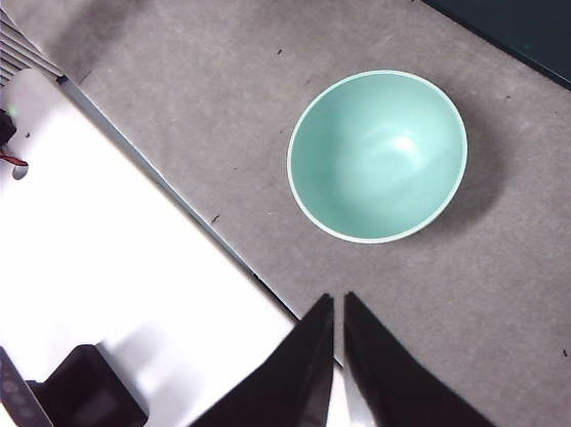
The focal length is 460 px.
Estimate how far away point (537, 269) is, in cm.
30.8
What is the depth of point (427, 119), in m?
0.34
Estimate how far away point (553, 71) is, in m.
0.33
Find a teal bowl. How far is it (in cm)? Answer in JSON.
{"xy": [376, 156], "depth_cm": 36.2}
